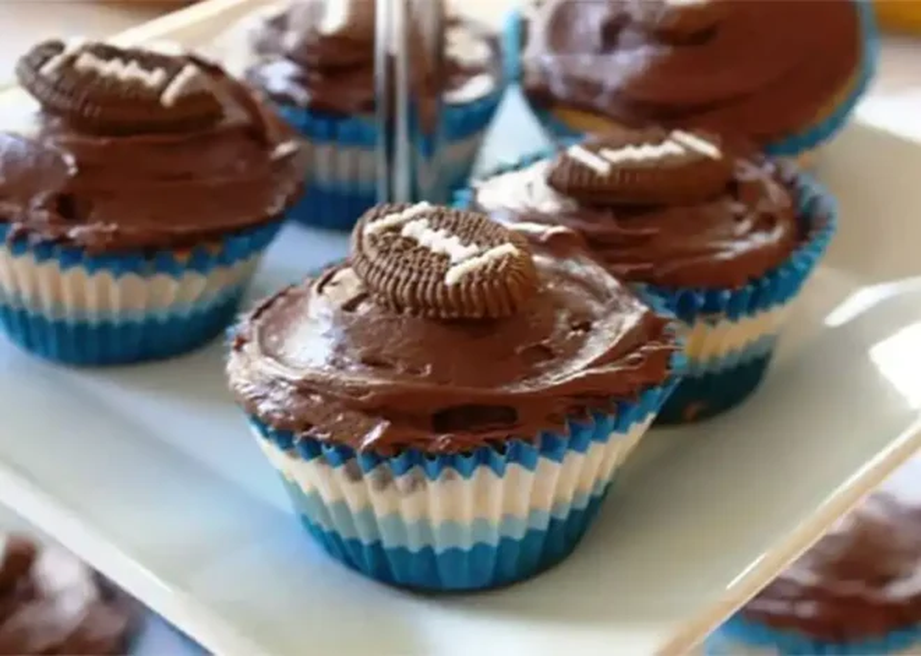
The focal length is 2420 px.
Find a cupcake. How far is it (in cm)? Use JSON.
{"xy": [450, 395], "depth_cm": 36.8}
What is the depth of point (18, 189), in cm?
43.2
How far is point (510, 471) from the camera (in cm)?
37.5
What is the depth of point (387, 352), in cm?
37.7
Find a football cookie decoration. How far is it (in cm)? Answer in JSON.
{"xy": [443, 261], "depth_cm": 38.2}
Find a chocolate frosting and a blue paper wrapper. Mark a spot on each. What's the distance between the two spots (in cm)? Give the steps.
Chocolate frosting: at (447, 363), depth ≈ 37.4 cm
Blue paper wrapper: at (459, 497), depth ≈ 37.8 cm
Offset across the image ≈ 2.1 cm
Depth offset = 37.8 - 37.4 = 0.4 cm
Distance = √(offset across the image² + depth offset²) = √(2.1² + 0.4²) = 2.1 cm
